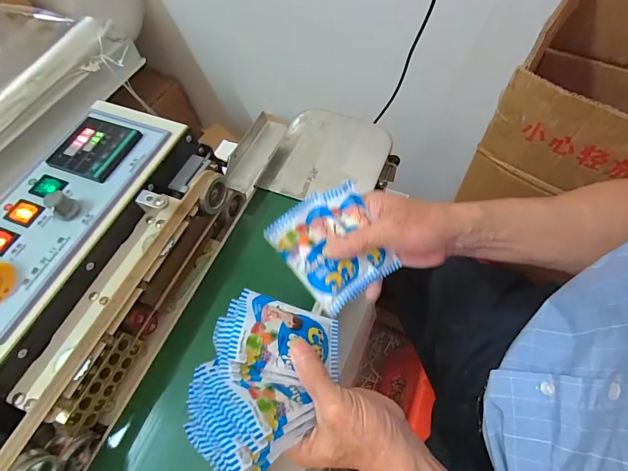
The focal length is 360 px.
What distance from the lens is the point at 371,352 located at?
3.896 ft

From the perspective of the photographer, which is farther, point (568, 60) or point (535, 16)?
point (535, 16)

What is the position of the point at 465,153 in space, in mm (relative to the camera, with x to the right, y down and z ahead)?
(387, -206, 898)

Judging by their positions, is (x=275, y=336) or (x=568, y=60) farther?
(x=568, y=60)

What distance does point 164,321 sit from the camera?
1.404 feet

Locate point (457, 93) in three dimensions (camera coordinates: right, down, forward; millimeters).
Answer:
(325, -318, 803)

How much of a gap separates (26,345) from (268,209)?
0.288 meters

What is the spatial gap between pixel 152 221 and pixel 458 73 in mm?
692

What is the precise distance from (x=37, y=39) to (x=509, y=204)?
118.7 cm

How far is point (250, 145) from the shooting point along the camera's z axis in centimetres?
49.4

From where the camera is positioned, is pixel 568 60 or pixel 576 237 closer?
pixel 576 237

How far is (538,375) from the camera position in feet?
1.013

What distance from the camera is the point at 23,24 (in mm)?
934

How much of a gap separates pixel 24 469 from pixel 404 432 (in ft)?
1.003

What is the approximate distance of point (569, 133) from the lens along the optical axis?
393 mm

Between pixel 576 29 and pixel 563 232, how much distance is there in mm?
451

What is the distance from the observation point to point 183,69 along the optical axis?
4.756ft

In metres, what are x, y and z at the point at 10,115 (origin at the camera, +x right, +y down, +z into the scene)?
(-0.617, -0.245, 0.789)

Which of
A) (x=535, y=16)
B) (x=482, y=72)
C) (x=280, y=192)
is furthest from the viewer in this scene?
(x=482, y=72)

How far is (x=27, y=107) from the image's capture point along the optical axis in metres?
0.807

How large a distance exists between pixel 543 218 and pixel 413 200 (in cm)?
12.1

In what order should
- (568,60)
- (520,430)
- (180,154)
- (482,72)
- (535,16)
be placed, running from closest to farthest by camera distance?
1. (520,430)
2. (180,154)
3. (568,60)
4. (535,16)
5. (482,72)

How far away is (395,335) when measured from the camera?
1210 millimetres
